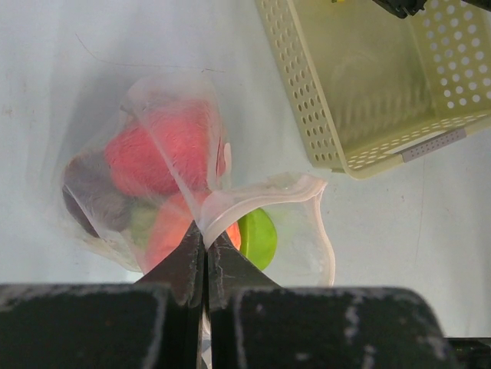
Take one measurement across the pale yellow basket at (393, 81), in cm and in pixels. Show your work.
Physical size: about 21.9 cm
Opposite edges: (288, 96), (489, 29)
Size in the image = sqrt((489 - 288)^2 + (96 - 29)^2) = 212 px
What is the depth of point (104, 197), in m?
0.26
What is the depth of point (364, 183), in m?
0.42
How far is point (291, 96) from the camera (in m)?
0.38
